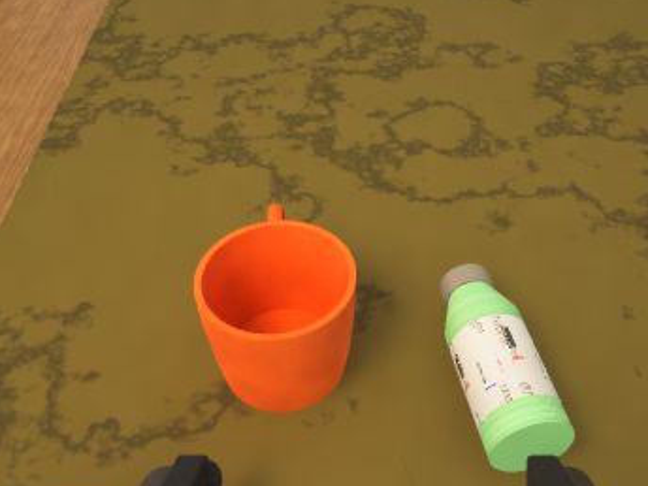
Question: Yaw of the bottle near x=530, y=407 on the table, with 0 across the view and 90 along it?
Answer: About 81 degrees.

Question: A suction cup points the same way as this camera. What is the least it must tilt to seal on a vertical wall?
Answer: About 45 degrees.

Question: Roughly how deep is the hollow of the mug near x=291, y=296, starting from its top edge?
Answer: About 2.5 in.

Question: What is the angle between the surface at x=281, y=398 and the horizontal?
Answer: About 82 degrees.

